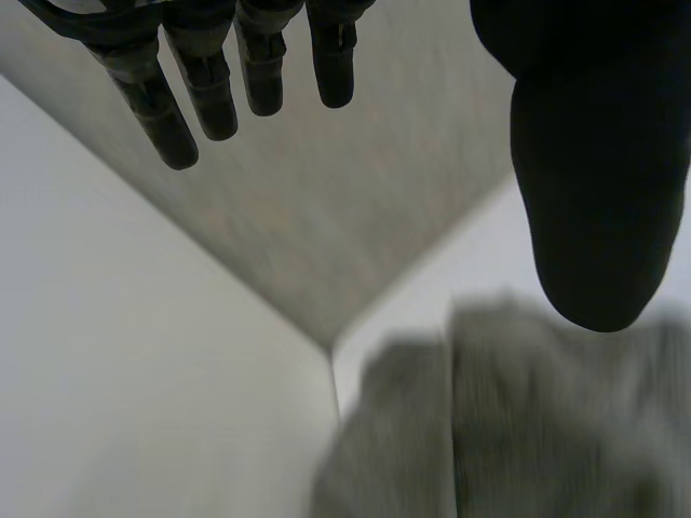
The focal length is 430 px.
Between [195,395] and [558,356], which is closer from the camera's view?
[558,356]

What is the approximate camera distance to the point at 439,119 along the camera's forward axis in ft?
1.845

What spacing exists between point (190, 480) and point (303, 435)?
148mm

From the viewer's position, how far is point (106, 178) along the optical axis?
0.512m

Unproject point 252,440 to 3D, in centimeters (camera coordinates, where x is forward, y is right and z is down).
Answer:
(37.2, -8.3, 15.7)

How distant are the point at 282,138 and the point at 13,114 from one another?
0.294 metres

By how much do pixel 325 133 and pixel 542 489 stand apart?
0.463 meters

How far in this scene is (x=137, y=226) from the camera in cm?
49.2

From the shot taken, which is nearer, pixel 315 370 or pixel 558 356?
pixel 558 356

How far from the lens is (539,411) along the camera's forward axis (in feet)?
0.753

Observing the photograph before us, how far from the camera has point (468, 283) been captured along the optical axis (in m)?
0.482

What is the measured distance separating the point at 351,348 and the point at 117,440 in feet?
1.142

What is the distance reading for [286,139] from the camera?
0.550 metres

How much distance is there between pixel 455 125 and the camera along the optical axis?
0.567m

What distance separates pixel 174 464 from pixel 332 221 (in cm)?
36.9

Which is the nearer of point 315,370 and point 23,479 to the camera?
point 23,479

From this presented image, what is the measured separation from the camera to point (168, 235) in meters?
0.529

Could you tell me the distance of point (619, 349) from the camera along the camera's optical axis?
0.817 feet

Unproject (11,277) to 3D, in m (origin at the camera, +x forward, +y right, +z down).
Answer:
(0.306, -0.245, 0.011)

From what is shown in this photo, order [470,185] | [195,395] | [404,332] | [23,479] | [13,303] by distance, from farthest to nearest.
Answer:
[470,185], [404,332], [195,395], [13,303], [23,479]

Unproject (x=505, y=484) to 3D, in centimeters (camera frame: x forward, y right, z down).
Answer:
(21.6, 8.2, 11.4)

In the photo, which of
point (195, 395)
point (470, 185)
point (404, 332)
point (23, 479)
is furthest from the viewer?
point (470, 185)

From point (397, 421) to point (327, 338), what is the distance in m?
0.380
